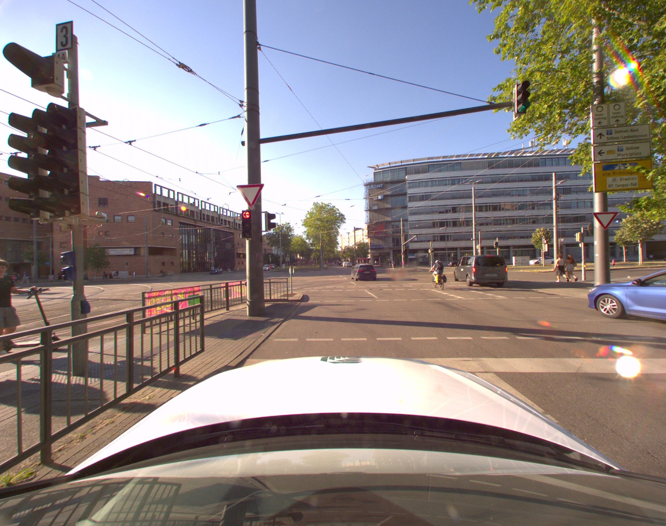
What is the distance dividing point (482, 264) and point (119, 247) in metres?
66.4

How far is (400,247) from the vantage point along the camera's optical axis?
62.1m

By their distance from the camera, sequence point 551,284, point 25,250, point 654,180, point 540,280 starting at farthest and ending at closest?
point 25,250, point 540,280, point 551,284, point 654,180

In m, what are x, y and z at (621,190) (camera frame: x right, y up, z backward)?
(11.37, 2.82, -9.99)

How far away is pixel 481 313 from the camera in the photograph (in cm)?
721

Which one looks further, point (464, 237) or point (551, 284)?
point (464, 237)

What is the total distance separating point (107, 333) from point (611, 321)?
499 inches

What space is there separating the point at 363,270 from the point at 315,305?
1136cm

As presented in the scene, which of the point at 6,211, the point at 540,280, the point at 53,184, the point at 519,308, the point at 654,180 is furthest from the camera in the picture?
the point at 6,211

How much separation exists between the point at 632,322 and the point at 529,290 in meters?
7.29

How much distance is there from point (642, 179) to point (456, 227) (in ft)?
168

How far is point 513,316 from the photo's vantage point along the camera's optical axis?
22.6 feet

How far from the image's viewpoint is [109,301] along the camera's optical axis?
12593 mm

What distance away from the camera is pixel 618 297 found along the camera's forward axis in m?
6.42

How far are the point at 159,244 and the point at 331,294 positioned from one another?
58.5 meters

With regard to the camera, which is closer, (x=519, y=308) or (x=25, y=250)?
(x=519, y=308)

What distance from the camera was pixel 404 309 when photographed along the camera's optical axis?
804 centimetres

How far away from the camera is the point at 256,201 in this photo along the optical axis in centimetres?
753

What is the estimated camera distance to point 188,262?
206ft

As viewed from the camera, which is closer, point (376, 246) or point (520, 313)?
point (520, 313)

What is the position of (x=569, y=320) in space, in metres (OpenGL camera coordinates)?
(5.87, -1.48, -6.30)

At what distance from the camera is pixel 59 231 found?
167ft

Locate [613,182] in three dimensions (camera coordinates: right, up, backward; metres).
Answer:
(11.09, 3.13, -10.01)
